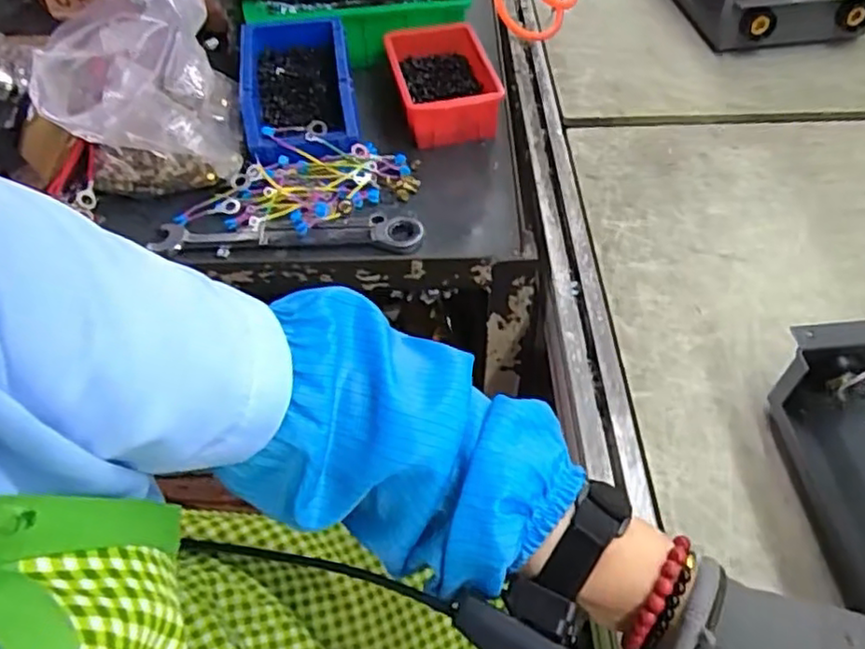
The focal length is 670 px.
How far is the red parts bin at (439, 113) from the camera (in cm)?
69.5
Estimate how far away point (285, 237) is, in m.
0.572
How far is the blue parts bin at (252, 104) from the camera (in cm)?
65.5
